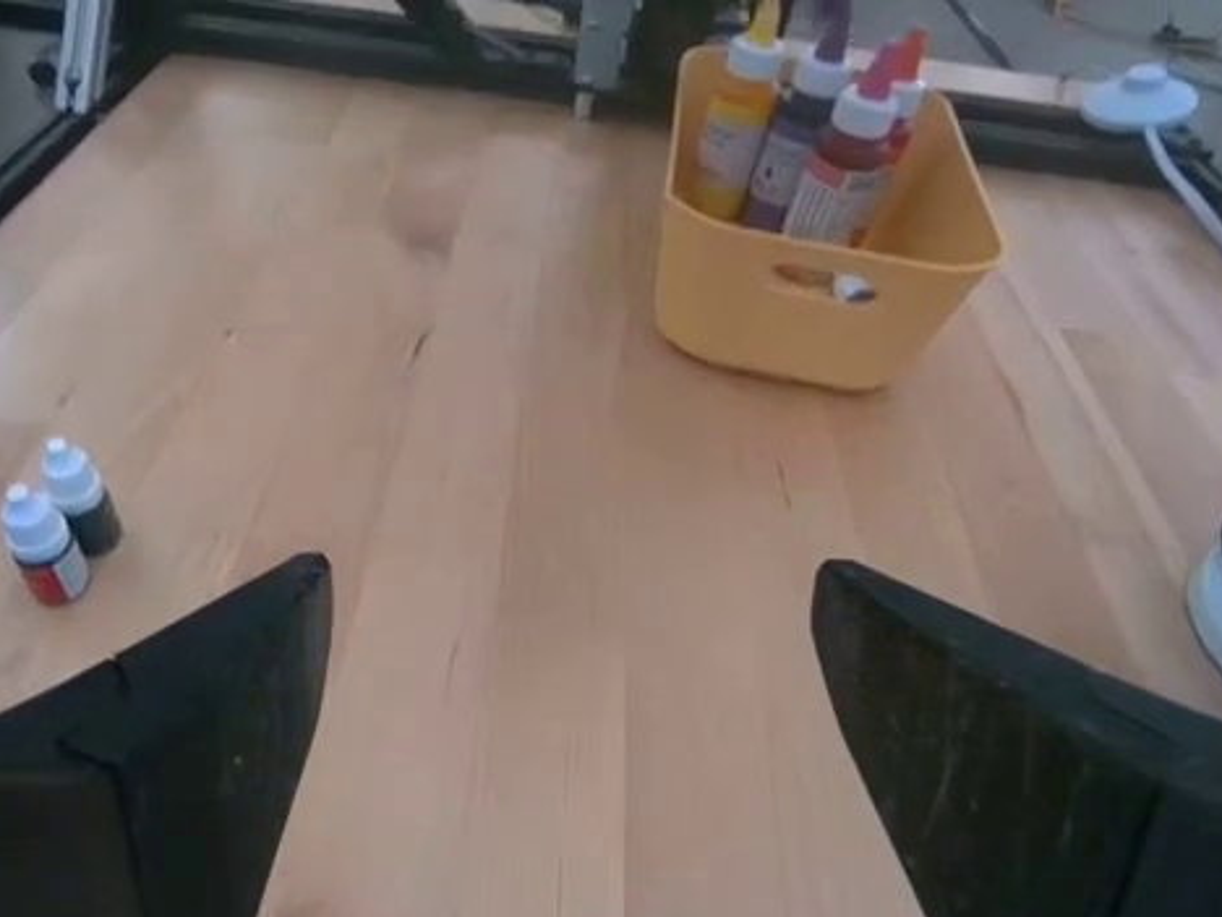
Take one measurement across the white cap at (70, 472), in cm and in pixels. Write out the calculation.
Actual size ≈ 2.4 cm
Edge pixels: (59, 439), (83, 511)
Apparent size = √((83 - 59)² + (511 - 439)²) = 76 px
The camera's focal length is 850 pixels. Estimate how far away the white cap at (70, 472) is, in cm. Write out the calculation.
Depth = focal length × actual size / apparent size = 850 × 2.4 / 76 = 26.8 cm
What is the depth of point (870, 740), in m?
0.093
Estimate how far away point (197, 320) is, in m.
0.390
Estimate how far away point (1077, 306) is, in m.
0.466
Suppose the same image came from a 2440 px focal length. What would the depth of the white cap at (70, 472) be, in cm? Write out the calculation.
Depth = focal length × actual size / apparent size = 2440 × 2.4 / 76 = 77.1 cm
